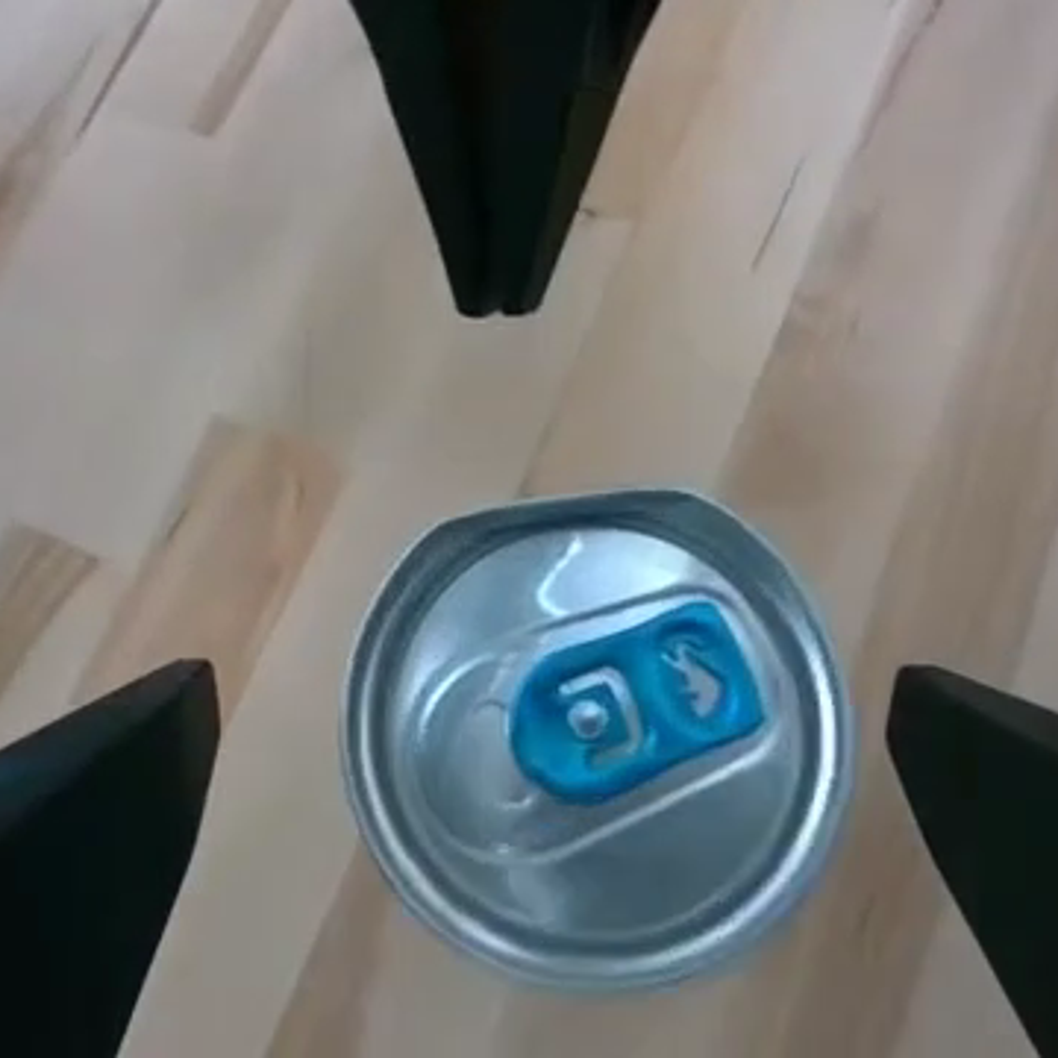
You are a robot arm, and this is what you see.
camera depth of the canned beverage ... 9.9 cm
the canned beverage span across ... 5.3 cm
